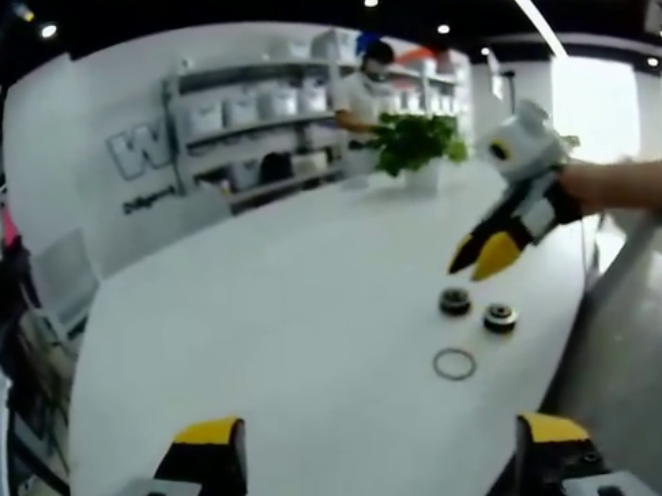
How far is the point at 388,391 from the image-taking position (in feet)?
0.82

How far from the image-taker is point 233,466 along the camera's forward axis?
2.75 inches

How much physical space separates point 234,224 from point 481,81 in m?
5.33

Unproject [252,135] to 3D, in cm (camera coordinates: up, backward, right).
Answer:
(113.8, -270.2, -81.1)

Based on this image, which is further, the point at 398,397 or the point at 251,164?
the point at 251,164

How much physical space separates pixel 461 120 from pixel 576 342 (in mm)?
4642

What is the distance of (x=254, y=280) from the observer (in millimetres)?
556

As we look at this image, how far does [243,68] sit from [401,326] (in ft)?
8.11

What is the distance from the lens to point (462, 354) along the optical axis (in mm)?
271

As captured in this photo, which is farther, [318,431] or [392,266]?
[392,266]

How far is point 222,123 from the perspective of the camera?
6.697 feet

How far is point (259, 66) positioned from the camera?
80.44 inches

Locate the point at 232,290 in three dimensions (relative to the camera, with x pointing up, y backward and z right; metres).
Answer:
(-0.077, -0.529, -0.191)

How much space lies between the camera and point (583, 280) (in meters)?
0.33

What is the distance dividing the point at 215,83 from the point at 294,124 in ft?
3.27

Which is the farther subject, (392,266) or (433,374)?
(392,266)

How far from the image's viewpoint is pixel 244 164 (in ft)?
7.68
